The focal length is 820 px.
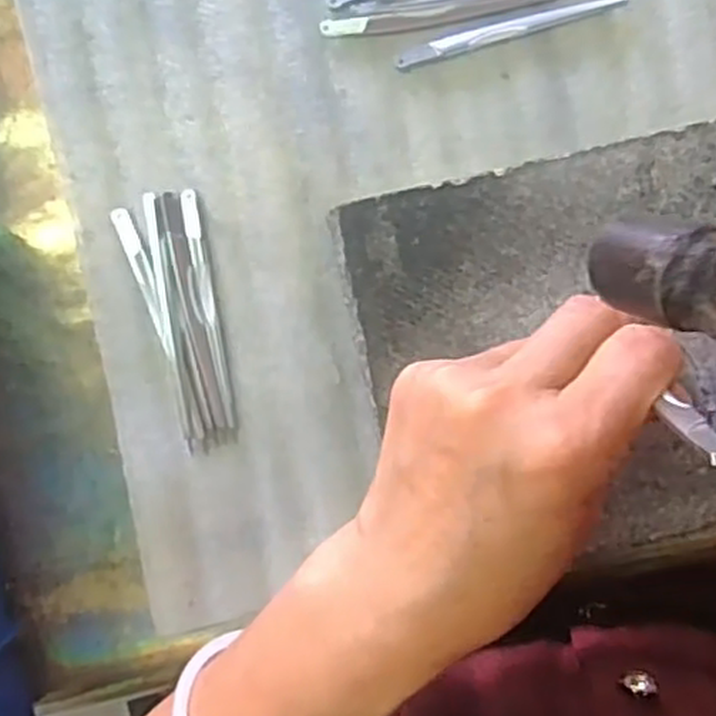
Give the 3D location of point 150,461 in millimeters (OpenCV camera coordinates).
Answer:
(-86, 44, 366)

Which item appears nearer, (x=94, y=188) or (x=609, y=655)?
(x=609, y=655)

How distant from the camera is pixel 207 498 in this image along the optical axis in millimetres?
368

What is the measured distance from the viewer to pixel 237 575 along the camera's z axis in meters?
0.37

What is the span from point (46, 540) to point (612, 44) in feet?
1.08

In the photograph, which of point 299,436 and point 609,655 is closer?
point 609,655

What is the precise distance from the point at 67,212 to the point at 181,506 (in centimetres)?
13.6

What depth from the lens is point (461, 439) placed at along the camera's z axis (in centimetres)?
22.0

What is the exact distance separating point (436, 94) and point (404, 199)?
76 millimetres

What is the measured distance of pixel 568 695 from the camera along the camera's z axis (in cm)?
27.5

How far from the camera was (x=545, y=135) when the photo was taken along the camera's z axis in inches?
13.64

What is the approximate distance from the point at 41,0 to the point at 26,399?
0.556ft

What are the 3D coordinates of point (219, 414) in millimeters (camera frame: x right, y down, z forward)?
(-58, 24, 369)

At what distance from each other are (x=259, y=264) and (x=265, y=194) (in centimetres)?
3.0

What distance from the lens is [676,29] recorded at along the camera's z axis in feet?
1.12

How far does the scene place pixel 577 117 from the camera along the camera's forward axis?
346mm

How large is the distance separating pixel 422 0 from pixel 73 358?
0.712 ft

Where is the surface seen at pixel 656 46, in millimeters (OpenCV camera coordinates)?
(132, -138, 344)

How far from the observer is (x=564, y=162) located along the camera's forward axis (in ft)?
0.97

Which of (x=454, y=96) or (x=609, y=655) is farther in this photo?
(x=454, y=96)

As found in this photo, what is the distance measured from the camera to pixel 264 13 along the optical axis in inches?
13.94
